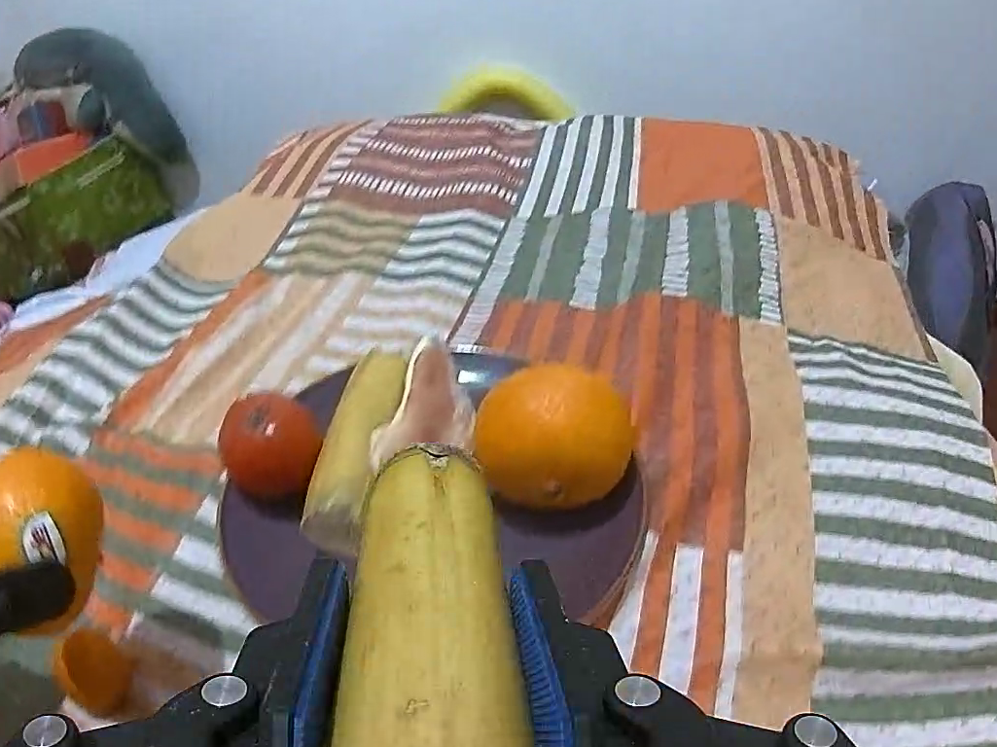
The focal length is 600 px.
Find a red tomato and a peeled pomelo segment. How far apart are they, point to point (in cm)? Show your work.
Red tomato: at (270, 440), depth ≈ 26.3 cm
Peeled pomelo segment: at (438, 409), depth ≈ 28.1 cm
Difference across the image ≈ 7.6 cm
Depth difference = 28.1 - 26.3 = 1.8 cm
Distance = √(difference across the image² + depth difference²) = √(7.6² + 1.8²) = 7.8 cm
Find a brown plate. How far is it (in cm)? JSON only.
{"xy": [588, 545], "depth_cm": 24.6}
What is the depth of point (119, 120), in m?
1.33
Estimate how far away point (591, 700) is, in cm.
7.8
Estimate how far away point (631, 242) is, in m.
0.41
